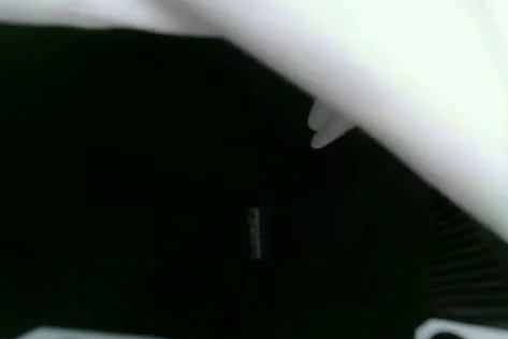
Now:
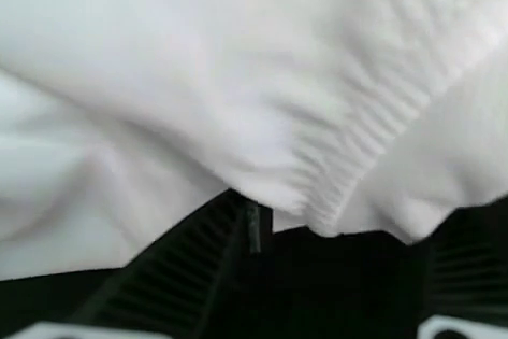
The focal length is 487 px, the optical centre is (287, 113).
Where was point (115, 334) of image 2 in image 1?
on the gripper
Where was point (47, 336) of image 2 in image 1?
on the gripper
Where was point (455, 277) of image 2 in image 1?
on the gripper
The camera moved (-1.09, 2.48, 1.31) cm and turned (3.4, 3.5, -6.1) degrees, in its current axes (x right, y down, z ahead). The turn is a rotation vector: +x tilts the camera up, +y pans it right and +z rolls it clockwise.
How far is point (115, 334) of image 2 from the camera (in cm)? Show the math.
Match in image 1: it moves with the camera, so can't triangulate
Depth ≈ 7.6 cm
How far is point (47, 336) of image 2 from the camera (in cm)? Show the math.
Match in image 1: it moves with the camera, so can't triangulate
Depth ≈ 7.4 cm
